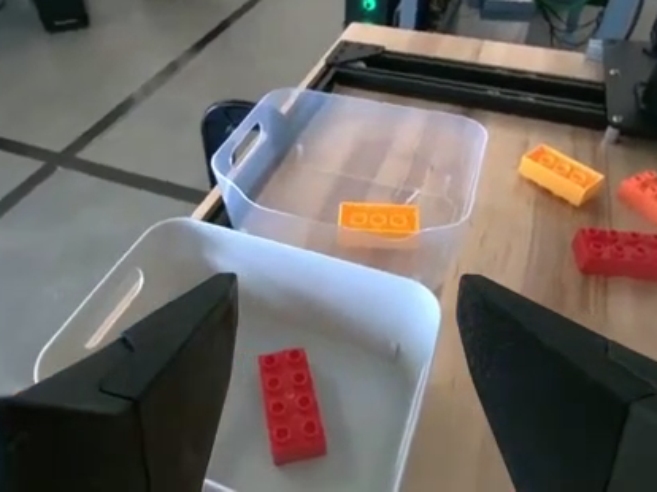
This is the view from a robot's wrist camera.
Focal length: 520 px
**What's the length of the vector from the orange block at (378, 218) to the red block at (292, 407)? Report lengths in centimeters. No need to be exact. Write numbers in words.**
seventeen centimetres

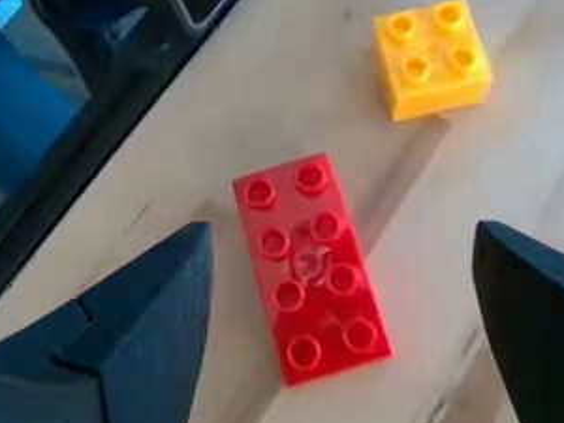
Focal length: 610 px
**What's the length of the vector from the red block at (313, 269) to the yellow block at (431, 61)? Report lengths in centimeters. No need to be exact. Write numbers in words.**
eight centimetres

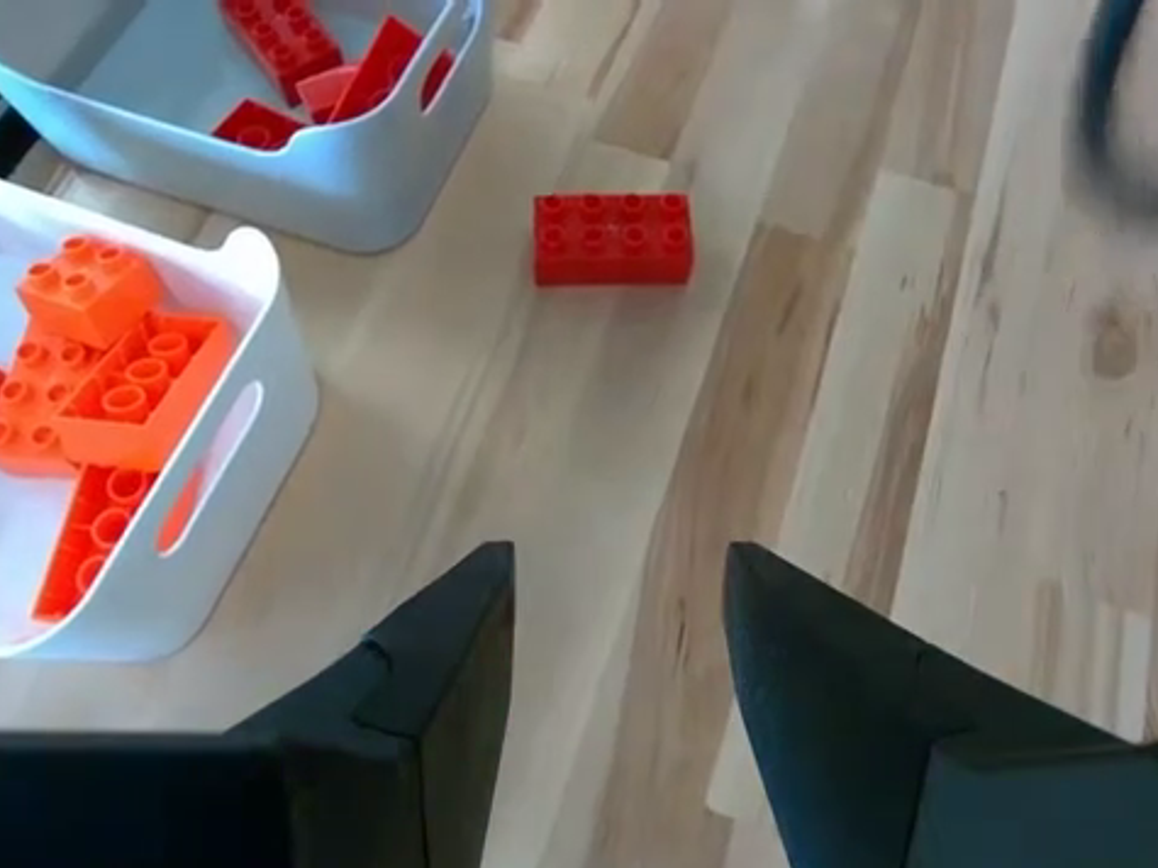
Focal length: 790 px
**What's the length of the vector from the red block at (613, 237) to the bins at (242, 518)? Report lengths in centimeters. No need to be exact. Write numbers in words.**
seventeen centimetres

